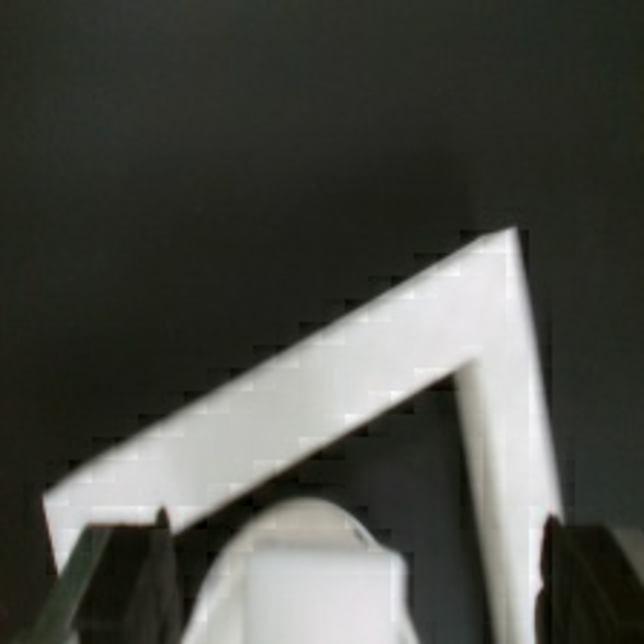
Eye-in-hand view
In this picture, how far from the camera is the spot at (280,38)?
Roughly 181 mm
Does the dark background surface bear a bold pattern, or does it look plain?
The dark background surface looks plain, with no bold pattern.
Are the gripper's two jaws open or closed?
The gripper's two jaws are open, with a wide gap between them.
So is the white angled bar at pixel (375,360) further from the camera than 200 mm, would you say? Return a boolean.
False
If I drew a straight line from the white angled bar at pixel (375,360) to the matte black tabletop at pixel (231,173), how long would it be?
Roughly 73 mm
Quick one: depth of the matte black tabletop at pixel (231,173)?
Roughly 182 mm
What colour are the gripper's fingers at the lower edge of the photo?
Black or very dark
